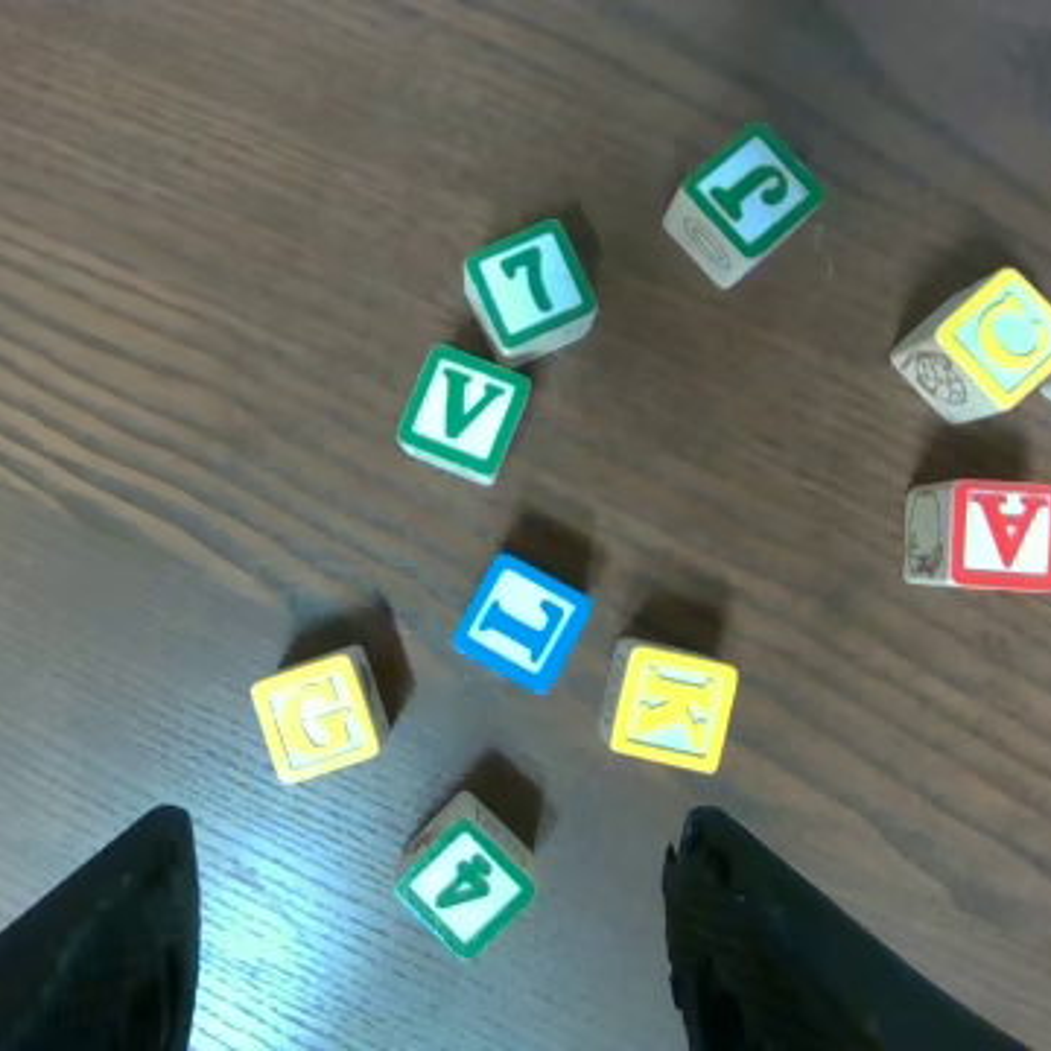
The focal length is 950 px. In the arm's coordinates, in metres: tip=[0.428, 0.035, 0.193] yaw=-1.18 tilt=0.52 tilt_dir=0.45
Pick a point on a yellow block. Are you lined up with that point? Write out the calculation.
Yellow block: at (316, 699)
Where the gripper would land: (444, 678)
Gap right in the picture ≈ -0.035 m
Gap up in the picture ≈ -0.003 m
Picture right, in the arm's axes = (cos(yaw), sin(yaw)) = (cos(-1.18), sin(-1.18)) = (0.381, -0.925)
Picture up, in the arm's axes = (-sin(yaw), cos(yaw)) = (0.925, 0.381)
Move = gap right × picture right + gap up × picture up = -0.035 × (0.381, -0.925) + (-0.003) × (0.925, 0.381) = (-0.016, 0.031) m
New position = tip + move = (0.428, 0.035) + (-0.016, 0.031) = (0.412, 0.066) m
Length of the move = √((-0.016)² + 0.031²) = 0.035 m
Lined up (within 0.02 m)? 0.035 ≥ 0.02, so no
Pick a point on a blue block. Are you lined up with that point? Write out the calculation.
Blue block: at (524, 623)
Where the gripper would land: (444, 678)
Gap right in the picture ≈ 0.023 m
Gap up in the picture ≈ 0.019 m
Picture right, in the arm's axes = (cos(yaw), sin(yaw)) = (cos(-1.18), sin(-1.18)) = (0.381, -0.925)
Picture up, in the arm's axes = (-sin(yaw), cos(yaw)) = (0.925, 0.381)
Move = gap right × picture right + gap up × picture up = 0.023 × (0.381, -0.925) + 0.019 × (0.925, 0.381) = (0.026, -0.014) m
New position = tip + move = (0.428, 0.035) + (0.026, -0.014) = (0.454, 0.021) m
Length of the move = √(0.026² + (-0.014)²) = 0.030 m
Lined up (within 0.02 m)? 0.030 ≥ 0.02, so no
